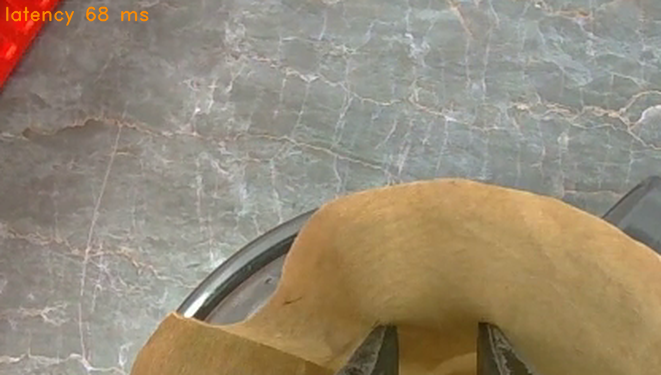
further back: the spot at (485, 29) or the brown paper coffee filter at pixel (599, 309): The spot at (485, 29)
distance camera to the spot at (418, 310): 0.131m
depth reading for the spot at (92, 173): 0.348m
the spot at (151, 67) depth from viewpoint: 0.351m
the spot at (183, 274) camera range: 0.335m
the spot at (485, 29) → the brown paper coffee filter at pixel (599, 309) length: 0.229m
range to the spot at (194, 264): 0.334m
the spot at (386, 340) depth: 0.129m
